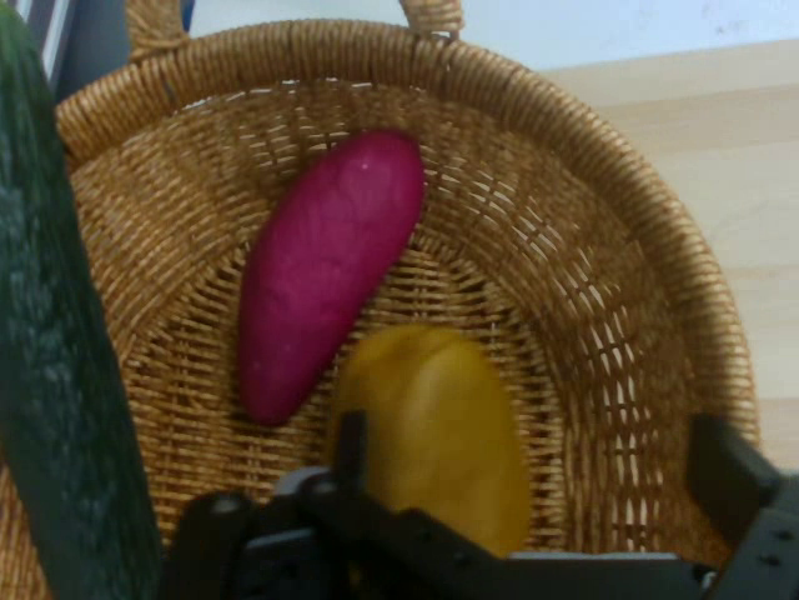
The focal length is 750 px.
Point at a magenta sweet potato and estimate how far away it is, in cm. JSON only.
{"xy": [323, 275], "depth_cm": 24.8}
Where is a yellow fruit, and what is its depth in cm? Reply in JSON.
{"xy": [438, 431], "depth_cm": 21.7}
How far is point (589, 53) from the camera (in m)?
0.324
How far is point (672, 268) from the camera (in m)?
0.213
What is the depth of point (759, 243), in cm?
28.0
